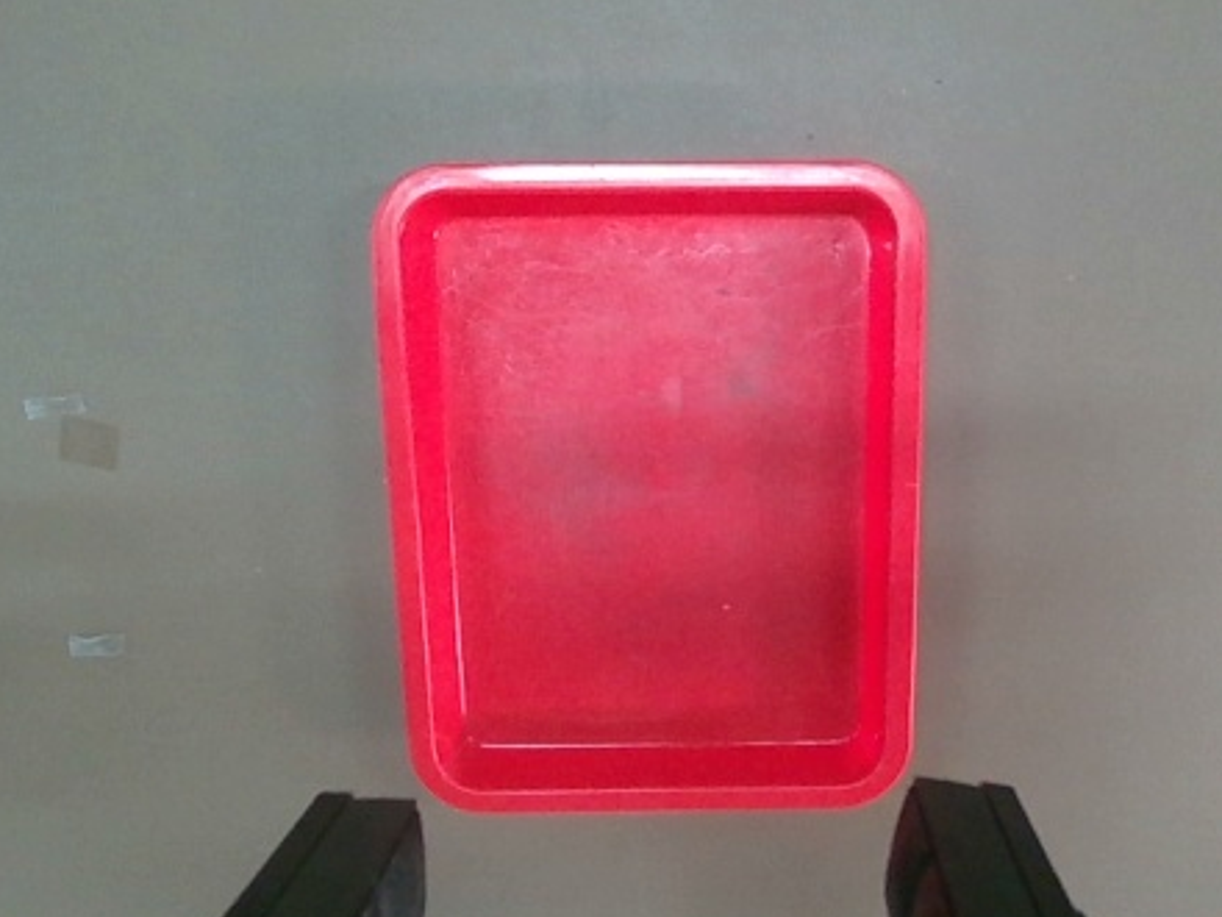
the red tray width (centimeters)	26.5
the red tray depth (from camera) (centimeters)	55.1
